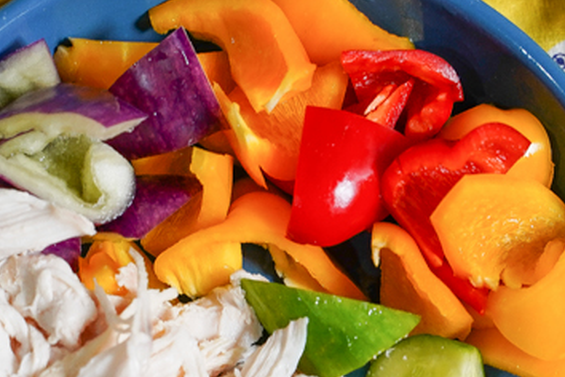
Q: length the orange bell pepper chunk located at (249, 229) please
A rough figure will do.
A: 5 cm
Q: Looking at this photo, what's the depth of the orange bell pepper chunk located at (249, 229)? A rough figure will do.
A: 36 cm
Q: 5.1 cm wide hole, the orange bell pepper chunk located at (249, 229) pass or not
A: Yes
